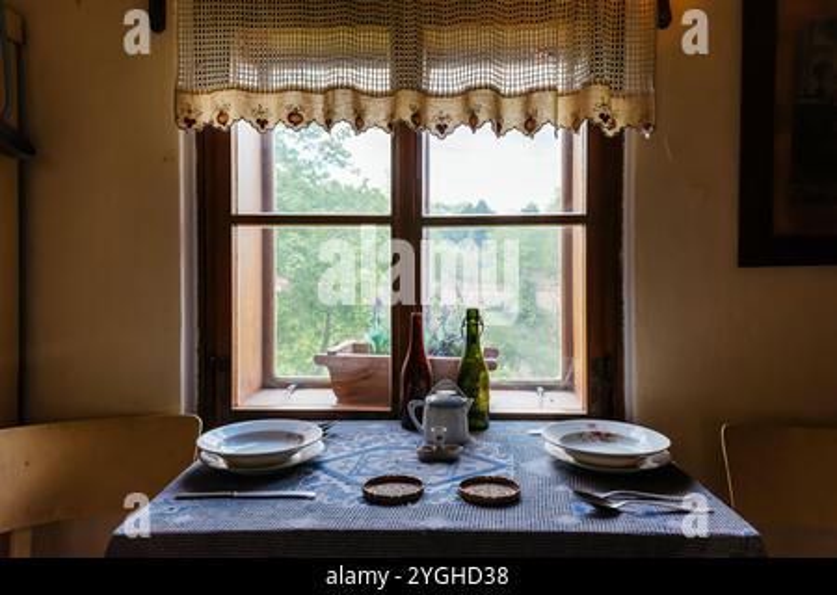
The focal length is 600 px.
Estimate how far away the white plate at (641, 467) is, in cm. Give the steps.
Edge pixels: (547, 454), (671, 460)
True span ≈ 23.4 cm
Span in pixels = sqrt((671 - 547)^2 + (460 - 454)^2) = 124 px
Distance = focal length * true span / span in pixels = 600 * 23.4 / 124 = 113.2 cm
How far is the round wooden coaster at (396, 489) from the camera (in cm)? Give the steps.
Edge pixels: (361, 489), (424, 489)
True span ≈ 10.8 cm
Span in pixels = 424 - 361 = 63 px
Distance = focal length * true span / span in pixels = 600 * 10.8 / 63 = 102.9 cm
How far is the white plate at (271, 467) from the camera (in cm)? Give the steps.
Edge pixels: (198, 458), (325, 449)
True span ≈ 24.2 cm
Span in pixels = sqrt((325 - 198)^2 + (458 - 449)^2) = 127 px
Distance = focal length * true span / span in pixels = 600 * 24.2 / 127 = 114.3 cm
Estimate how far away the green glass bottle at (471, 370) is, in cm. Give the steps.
Edge pixels: (473, 307), (473, 431)
True span ≈ 30.1 cm
Span in pixels = 431 - 307 = 124 px
Distance = focal length * true span / span in pixels = 600 * 30.1 / 124 = 145.6 cm
